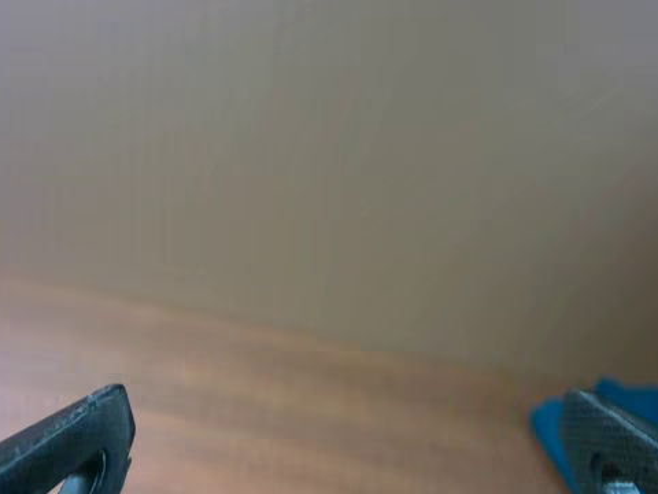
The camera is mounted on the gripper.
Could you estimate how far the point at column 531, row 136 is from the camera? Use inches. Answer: ~20.7 inches
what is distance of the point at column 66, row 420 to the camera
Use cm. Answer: ~7.6 centimetres
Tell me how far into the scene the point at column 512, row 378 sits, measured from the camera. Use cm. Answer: ~60.3 centimetres
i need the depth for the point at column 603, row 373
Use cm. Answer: ~58.2 centimetres
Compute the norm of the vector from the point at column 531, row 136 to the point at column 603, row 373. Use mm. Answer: ~339 millimetres
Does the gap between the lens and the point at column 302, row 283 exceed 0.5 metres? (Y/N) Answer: Y
